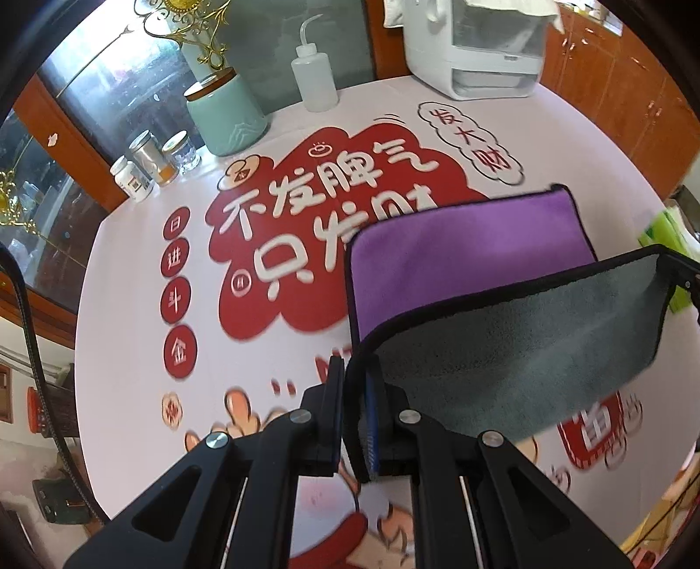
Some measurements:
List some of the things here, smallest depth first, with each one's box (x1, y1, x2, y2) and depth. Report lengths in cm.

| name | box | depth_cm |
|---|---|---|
| purple cloth | [350, 186, 596, 340] | 24.7 |
| white plastic bottle | [291, 14, 338, 112] | 31.3 |
| silver lidded jar | [129, 130, 178, 186] | 31.7 |
| small glass jar | [162, 130, 201, 173] | 35.2 |

